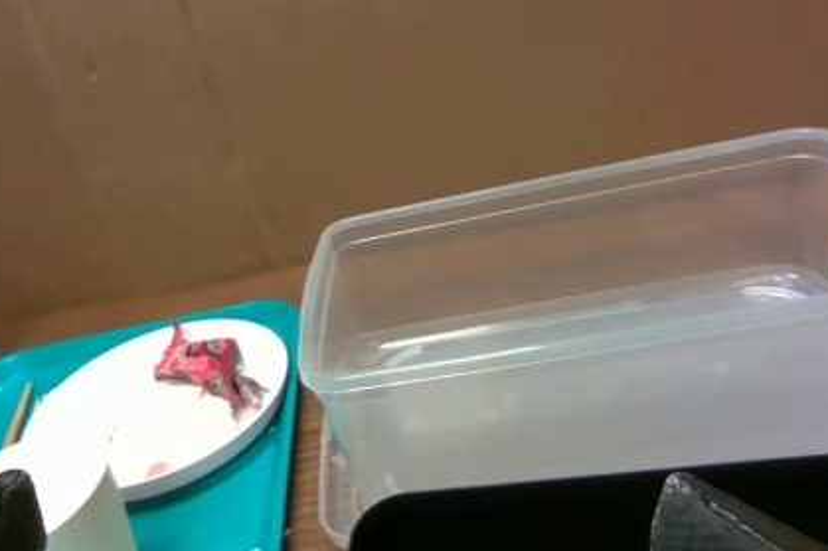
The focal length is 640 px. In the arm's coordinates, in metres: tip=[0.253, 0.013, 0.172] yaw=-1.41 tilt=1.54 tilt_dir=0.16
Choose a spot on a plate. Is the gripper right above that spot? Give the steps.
Plate: pixel (172, 431)
Where the gripper would land: below the picture
Offset right in the picture ≈ -0.159 m
Offset up in the picture ≈ 0.268 m
Picture right, in the arm's axes = (cos(yaw), sin(yaw)) = (cos(-1.41), sin(-1.41)) = (0.160, -0.987)
Picture up, in the arm's axes = (-sin(yaw), cos(yaw)) = (0.987, 0.160)
Move = offset right * picture right + offset up * picture up = -0.159 * (0.160, -0.987) + 0.268 * (0.987, 0.160) = (0.239, 0.200) m
Target = tip + move = (0.253, 0.013) + (0.239, 0.200) = (0.492, 0.213) m
Length of the move = sqrt(0.239^2 + 0.200^2) = 0.312 m
Lined up (within 0.02 m)? 0.312 >= 0.02, so no
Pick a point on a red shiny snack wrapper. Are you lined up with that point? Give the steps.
Red shiny snack wrapper: pixel (202, 364)
Where the gripper would land: below the picture
Offset right in the picture ≈ -0.126 m
Offset up in the picture ≈ 0.276 m
Picture right, in the arm's axes = (cos(yaw), sin(yaw)) = (cos(-1.41), sin(-1.41)) = (0.160, -0.987)
Picture up, in the arm's axes = (-sin(yaw), cos(yaw)) = (0.987, 0.160)
Move = offset right * picture right + offset up * picture up = -0.126 * (0.160, -0.987) + 0.276 * (0.987, 0.160) = (0.252, 0.169) m
Target = tip + move = (0.253, 0.013) + (0.252, 0.169) = (0.505, 0.182) m
Length of the move = sqrt(0.252^2 + 0.169^2) = 0.303 m
Lined up (within 0.02 m)? 0.303 >= 0.02, so no
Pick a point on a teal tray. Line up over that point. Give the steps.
Teal tray: pixel (206, 530)
Where the gripper would land: below the picture
Offset right in the picture ≈ -0.119 m
Offset up in the picture ≈ 0.179 m
Picture right, in the arm's axes = (cos(yaw), sin(yaw)) = (cos(-1.41), sin(-1.41)) = (0.160, -0.987)
Picture up, in the arm's axes = (-sin(yaw), cos(yaw)) = (0.987, 0.160)
Move = offset right * picture right + offset up * picture up = -0.119 * (0.160, -0.987) + 0.179 * (0.987, 0.160) = (0.158, 0.146) m
Target = tip + move = (0.253, 0.013) + (0.158, 0.146) = (0.411, 0.159) m
Length of the move = sqrt(0.158^2 + 0.146^2) = 0.215 m
Lined up to begin with (within 0.02 m)? 0.215 >= 0.02, so no
